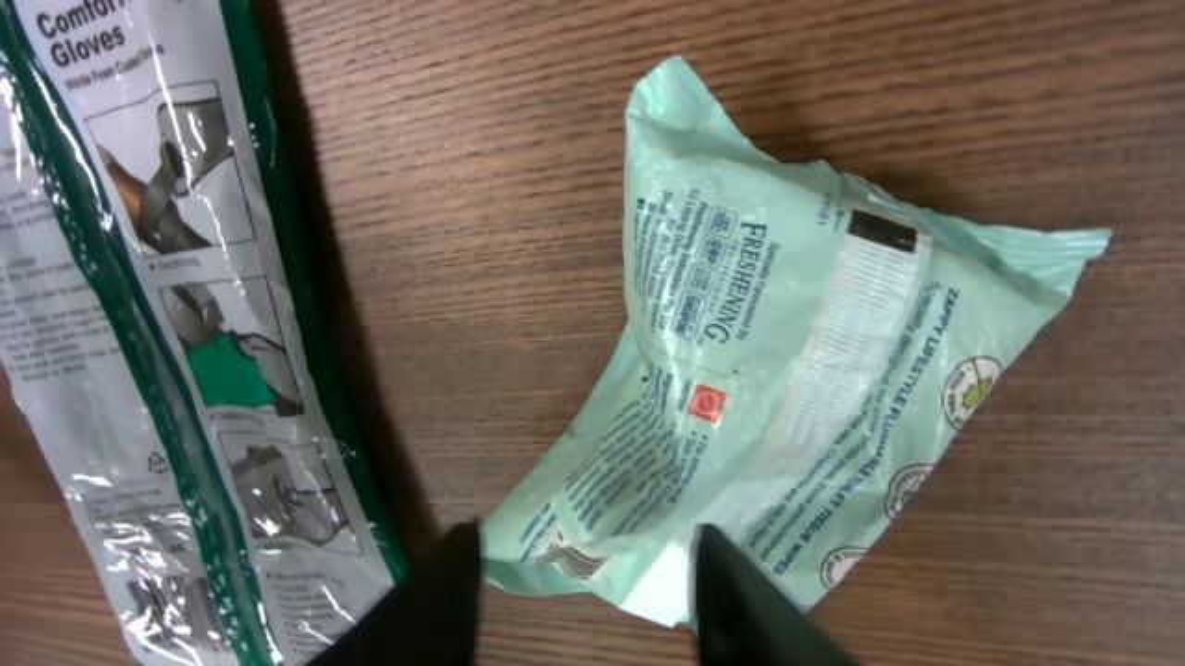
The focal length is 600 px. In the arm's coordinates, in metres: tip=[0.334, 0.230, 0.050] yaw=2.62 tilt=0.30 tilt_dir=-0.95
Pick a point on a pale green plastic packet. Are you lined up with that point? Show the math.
Pale green plastic packet: pixel (837, 308)
Spot straight below the gripper: (612, 491)
Error right in the image ~ 0.035 m
Error up in the image ~ 0.038 m
Image right, in the arm's axes = (cos(yaw), sin(yaw)) = (cos(2.62), sin(2.62)) = (-0.867, 0.498)
Image up, in the arm's axes = (-sin(yaw), cos(yaw)) = (-0.498, -0.867)
Move = error right * image right + error up * image up = 0.035 * (-0.867, 0.498) + 0.038 * (-0.498, -0.867) = (-0.049, -0.016) m
Target = tip + move = (0.334, 0.230) + (-0.049, -0.016) = (0.285, 0.214) m
Distance to move = sqrt((-0.049)**2 + (-0.016)**2) = 0.052 m
Lined up (within 0.02 m)? 0.052 >= 0.02, so no
